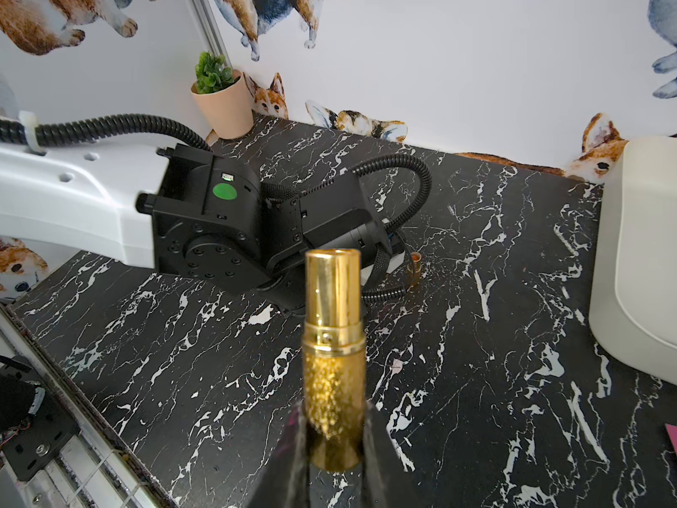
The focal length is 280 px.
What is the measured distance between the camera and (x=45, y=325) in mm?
499

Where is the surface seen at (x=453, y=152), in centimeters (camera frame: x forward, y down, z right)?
(65.1, -21.7, 26.2)

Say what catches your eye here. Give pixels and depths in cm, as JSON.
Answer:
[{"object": "lipstick", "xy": [334, 308], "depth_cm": 7.9}]

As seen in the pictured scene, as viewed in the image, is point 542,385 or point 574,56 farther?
point 574,56

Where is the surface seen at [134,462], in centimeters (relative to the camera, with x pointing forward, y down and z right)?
(36.8, 25.3, -26.6)

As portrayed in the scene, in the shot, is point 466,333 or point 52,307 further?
point 52,307

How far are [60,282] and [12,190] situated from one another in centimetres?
57.0

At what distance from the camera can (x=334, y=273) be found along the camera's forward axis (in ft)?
0.257

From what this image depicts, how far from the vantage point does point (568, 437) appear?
12.05 inches

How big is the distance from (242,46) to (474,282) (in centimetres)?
80.7

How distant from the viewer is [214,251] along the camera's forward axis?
6.96 inches

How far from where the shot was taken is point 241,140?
779mm

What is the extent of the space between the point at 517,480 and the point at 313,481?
344mm

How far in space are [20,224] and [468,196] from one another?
1.879 feet

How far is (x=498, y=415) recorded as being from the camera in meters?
0.327

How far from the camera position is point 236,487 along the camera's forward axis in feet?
1.056

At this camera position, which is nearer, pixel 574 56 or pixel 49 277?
pixel 574 56

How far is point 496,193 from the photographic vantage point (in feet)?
1.745
